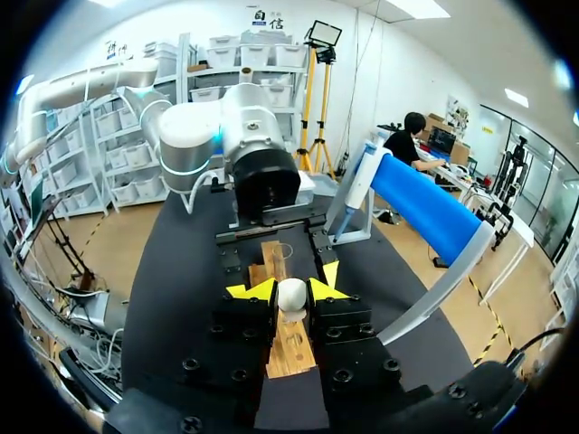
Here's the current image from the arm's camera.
Seen from the camera, the spot at pixel column 236, row 132 lies at a depth of 24.2 cm.
The actual distance between the spot at pixel column 212, row 115 and the spot at pixel column 177, row 260 is close to 34.8 cm.
Depth comparison of the spot at pixel column 160, row 253 and the spot at pixel column 393, row 115: the farther is the spot at pixel column 393, row 115.
